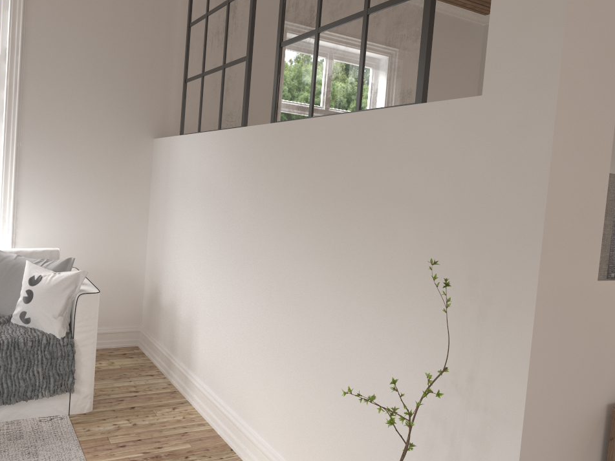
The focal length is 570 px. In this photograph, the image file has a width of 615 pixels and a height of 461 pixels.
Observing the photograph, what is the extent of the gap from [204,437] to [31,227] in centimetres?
196

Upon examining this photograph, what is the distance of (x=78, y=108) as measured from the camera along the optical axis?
3.89m

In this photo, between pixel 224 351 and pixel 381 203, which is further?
pixel 224 351

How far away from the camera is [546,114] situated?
52.4 inches

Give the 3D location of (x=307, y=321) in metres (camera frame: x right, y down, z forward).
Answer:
(0.00, 0.35, 2.22)

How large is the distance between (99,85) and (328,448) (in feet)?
9.85

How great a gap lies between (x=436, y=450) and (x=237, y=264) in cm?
147

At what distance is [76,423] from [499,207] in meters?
2.39

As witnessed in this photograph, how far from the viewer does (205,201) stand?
3220 mm

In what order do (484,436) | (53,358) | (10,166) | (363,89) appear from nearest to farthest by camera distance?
(484,436) → (363,89) → (53,358) → (10,166)

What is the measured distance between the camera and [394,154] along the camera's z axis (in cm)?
180

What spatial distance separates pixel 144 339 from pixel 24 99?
1.82 m

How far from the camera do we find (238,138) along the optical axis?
2854mm

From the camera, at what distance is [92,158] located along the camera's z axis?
3.97 metres

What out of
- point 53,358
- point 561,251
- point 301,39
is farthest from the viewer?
point 53,358

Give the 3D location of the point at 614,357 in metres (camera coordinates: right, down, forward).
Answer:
(0.81, 0.34, 1.53)

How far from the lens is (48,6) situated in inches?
147

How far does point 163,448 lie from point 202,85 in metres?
2.19

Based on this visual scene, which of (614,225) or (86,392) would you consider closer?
(614,225)

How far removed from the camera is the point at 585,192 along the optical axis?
54.9 inches

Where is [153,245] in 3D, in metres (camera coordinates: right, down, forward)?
(-1.10, 0.11, 4.08)

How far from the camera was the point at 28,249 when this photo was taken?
3379 mm
